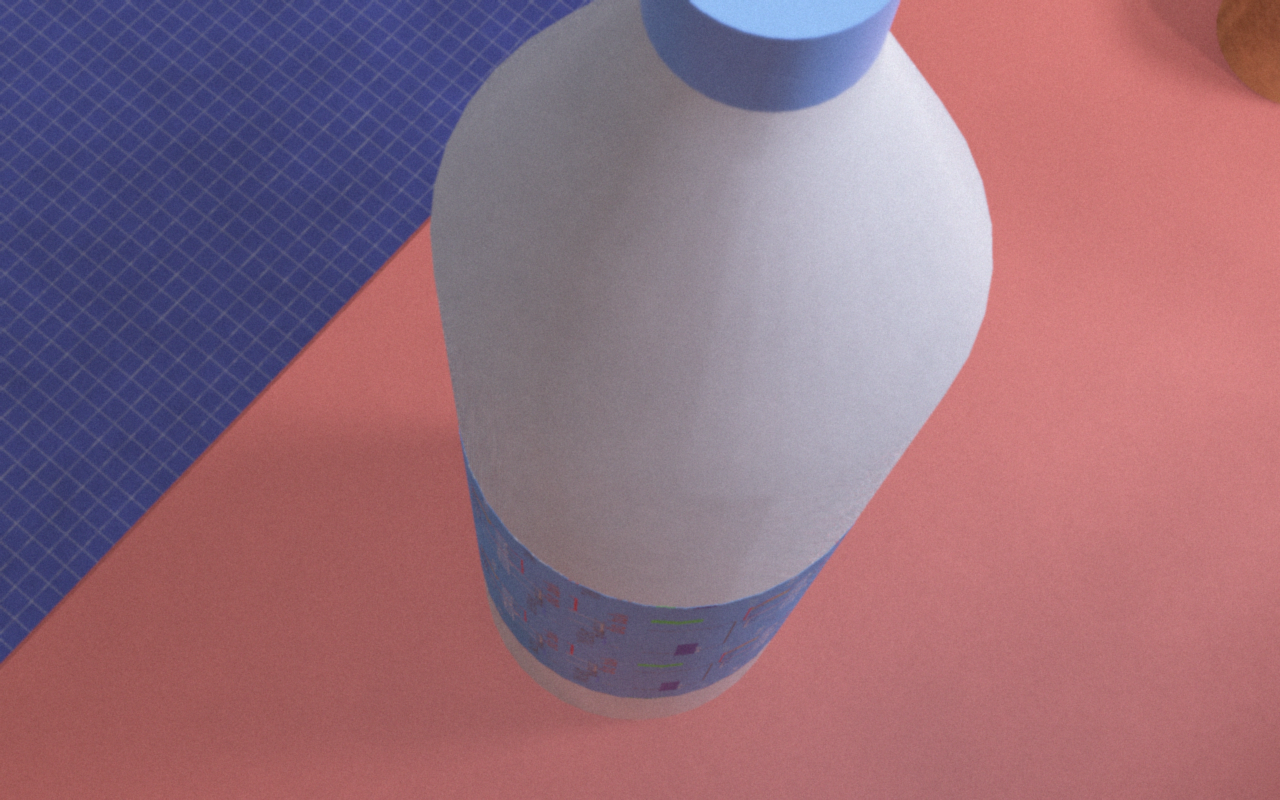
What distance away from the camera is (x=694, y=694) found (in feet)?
1.398

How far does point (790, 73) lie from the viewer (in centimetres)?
17.8

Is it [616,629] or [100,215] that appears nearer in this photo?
[616,629]

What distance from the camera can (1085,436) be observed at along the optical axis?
1.610ft

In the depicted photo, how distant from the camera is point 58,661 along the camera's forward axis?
1.481 feet

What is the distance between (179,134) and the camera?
4.990ft

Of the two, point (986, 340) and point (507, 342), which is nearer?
point (507, 342)

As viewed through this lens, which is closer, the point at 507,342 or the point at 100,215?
the point at 507,342

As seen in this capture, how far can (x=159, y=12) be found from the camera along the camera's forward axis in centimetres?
156.3

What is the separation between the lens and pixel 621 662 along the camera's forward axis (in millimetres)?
370

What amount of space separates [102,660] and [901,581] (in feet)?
0.756

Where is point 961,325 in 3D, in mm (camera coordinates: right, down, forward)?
(48, -11, 240)

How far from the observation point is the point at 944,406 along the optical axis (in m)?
0.491

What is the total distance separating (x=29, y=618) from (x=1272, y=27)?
115.9 centimetres

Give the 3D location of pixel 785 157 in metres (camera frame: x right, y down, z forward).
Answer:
(0.018, -0.030, 0.195)

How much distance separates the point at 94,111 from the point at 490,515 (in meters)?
1.333

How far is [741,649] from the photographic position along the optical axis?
37.9 cm

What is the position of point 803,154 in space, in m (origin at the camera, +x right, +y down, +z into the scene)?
(0.020, -0.030, 0.196)

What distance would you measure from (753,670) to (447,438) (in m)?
0.113

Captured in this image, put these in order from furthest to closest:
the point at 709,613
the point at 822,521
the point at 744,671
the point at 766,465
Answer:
the point at 744,671, the point at 709,613, the point at 822,521, the point at 766,465

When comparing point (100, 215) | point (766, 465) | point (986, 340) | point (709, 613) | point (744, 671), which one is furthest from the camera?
point (100, 215)

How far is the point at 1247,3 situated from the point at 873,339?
1.168ft

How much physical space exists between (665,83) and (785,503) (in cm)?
7.8
